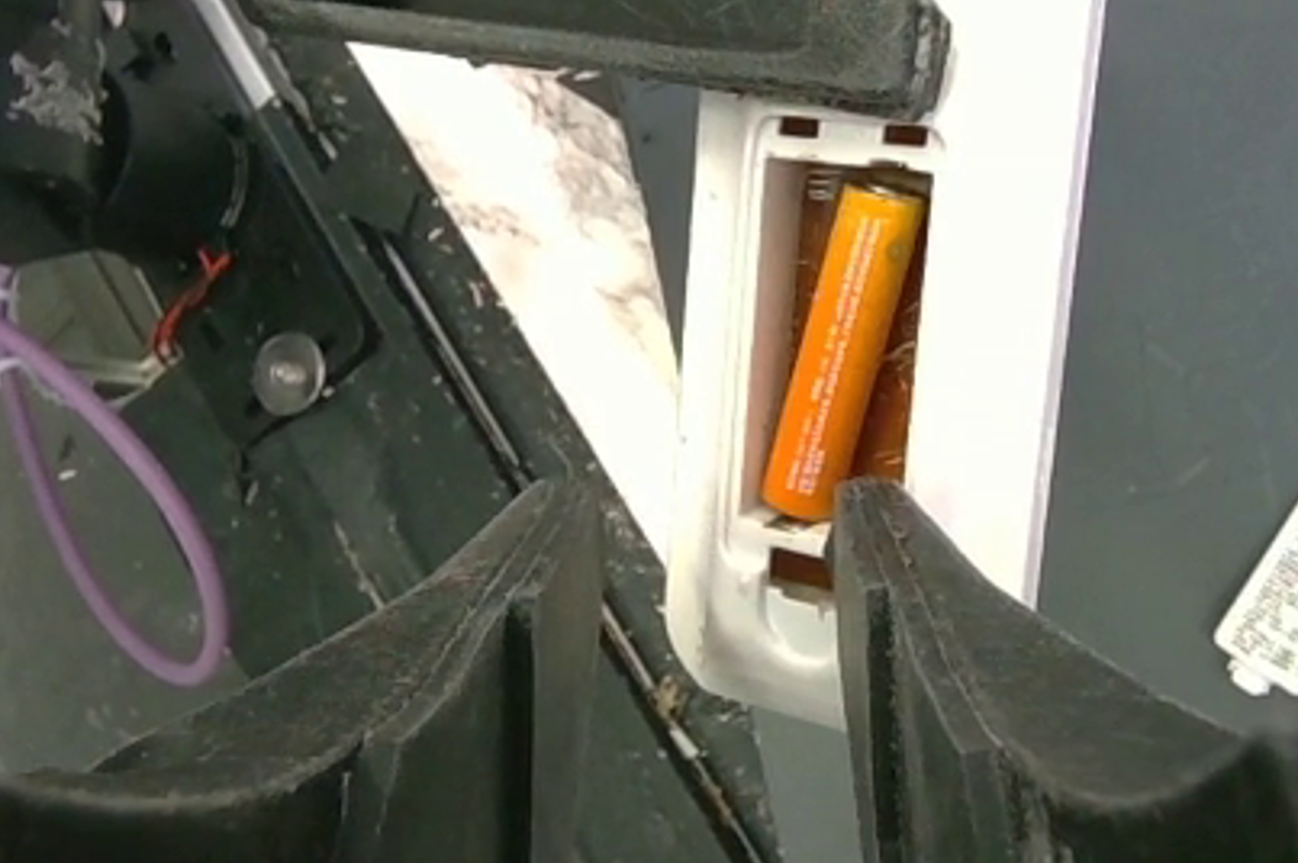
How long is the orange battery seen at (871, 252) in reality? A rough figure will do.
4 cm
